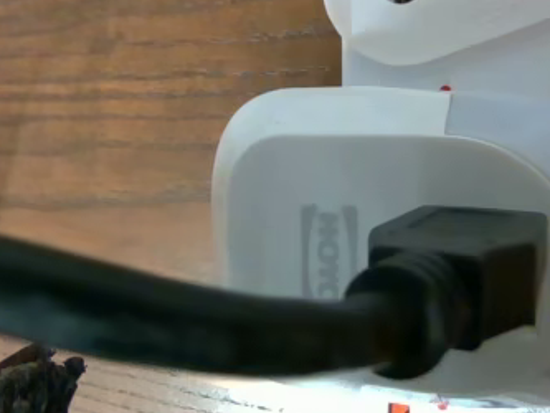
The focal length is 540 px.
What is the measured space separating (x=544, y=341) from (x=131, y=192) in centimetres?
12.8

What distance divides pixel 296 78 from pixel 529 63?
0.063 metres

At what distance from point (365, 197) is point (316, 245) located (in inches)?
0.42

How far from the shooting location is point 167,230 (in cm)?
16.4

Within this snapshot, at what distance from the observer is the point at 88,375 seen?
186 millimetres

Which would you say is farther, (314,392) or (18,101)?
(18,101)

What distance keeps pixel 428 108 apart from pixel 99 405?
160 millimetres

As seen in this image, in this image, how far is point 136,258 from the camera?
0.170 metres

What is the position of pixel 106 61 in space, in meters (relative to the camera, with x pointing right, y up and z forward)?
(-0.051, 0.044, 0.163)

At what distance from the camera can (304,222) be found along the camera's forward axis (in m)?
0.080

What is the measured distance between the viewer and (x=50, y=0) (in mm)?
168

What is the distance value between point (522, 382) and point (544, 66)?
55mm

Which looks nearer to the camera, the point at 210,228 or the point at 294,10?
the point at 294,10

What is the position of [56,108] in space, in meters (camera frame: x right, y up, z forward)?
(-0.069, 0.031, 0.173)

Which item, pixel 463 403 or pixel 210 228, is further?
pixel 210 228

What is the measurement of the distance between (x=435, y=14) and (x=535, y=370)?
63mm

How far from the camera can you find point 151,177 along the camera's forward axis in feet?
0.535

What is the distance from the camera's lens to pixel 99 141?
6.64 inches

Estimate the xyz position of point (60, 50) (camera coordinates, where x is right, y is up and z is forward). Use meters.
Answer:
(-0.067, 0.049, 0.169)

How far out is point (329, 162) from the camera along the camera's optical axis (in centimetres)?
7.7

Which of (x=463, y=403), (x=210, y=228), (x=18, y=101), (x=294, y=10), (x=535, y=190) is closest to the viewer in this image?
(x=535, y=190)

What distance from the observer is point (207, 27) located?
0.148 metres

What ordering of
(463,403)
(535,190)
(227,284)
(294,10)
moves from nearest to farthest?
(535,190), (227,284), (463,403), (294,10)
